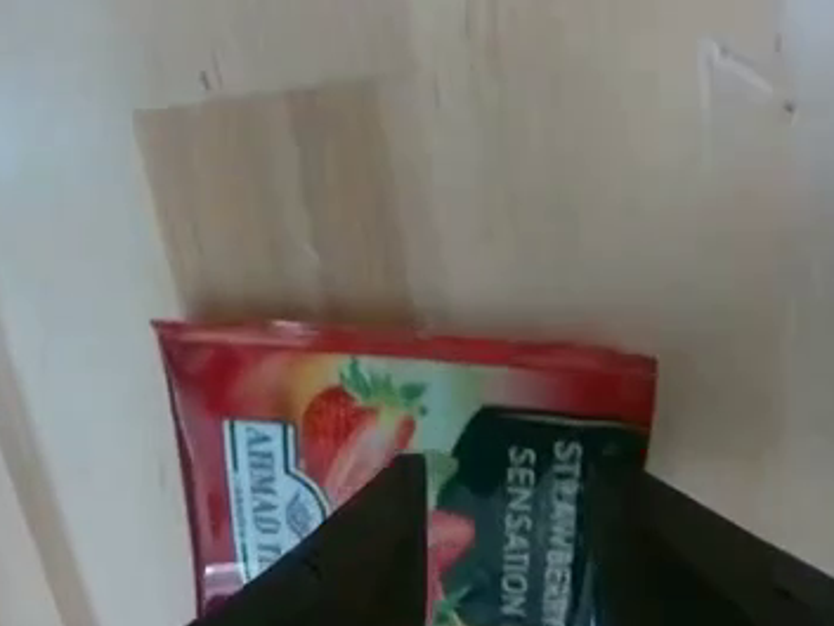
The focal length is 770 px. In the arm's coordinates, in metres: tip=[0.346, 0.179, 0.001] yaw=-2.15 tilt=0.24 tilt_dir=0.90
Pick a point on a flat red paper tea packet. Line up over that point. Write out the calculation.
Flat red paper tea packet: at (341, 435)
Going straight down, the gripper lands at: (504, 482)
Gap right in the picture ≈ -0.023 m
Gap up in the picture ≈ 0.006 m
Picture right, in the arm's axes = (cos(yaw), sin(yaw)) = (cos(-2.15), sin(-2.15)) = (-0.547, -0.837)
Picture up, in the arm's axes = (-sin(yaw), cos(yaw)) = (0.837, -0.547)
Move = gap right × picture right + gap up × picture up = -0.023 × (-0.547, -0.837) + 0.006 × (0.837, -0.547) = (0.018, 0.016) m
New position = tip + move = (0.346, 0.179) + (0.018, 0.016) = (0.364, 0.195) m
Distance to move = √(0.018² + 0.016²) = 0.024 m
Lined up before moving (within 0.02 m)? 0.024 ≥ 0.02, so no
